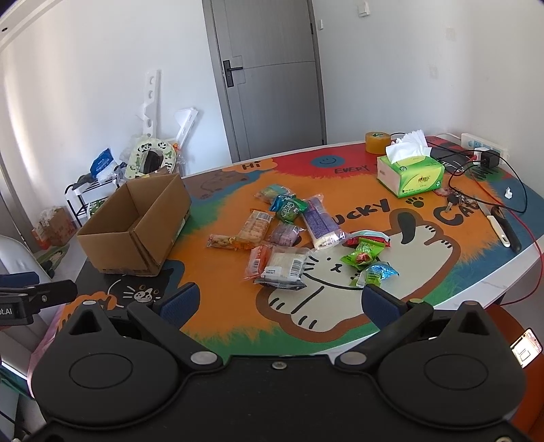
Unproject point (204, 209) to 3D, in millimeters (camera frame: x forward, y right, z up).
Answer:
(531, -161, 32)

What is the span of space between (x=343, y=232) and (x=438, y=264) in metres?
0.16

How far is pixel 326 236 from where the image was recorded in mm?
374

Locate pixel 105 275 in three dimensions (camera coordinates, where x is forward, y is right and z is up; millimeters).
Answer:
(390, -326, -96)

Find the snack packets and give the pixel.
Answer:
(288, 235)

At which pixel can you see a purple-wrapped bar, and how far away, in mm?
(320,221), 394 mm

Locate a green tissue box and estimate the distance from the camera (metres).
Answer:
[409, 175], 0.438 metres

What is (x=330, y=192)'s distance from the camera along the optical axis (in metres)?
0.52

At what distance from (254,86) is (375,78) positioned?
3.297ft

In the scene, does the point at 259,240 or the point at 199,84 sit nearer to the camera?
the point at 259,240

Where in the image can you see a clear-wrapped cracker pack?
(255, 227)

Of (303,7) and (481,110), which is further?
(303,7)

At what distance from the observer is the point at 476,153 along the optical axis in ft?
1.78

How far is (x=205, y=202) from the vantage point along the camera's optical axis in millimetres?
557

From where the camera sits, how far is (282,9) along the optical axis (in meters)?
1.44

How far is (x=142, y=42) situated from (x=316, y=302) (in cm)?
210.0

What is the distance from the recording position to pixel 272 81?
1.77 metres

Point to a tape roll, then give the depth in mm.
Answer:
(378, 141), 646 mm

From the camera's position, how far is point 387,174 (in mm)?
482

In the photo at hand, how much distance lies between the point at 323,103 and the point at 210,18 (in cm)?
116.3

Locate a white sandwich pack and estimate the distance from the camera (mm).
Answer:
[284,267], 324 mm

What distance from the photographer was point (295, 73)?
5.787 ft

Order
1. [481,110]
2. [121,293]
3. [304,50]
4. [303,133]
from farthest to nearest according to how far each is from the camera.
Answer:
[303,133] → [304,50] → [481,110] → [121,293]
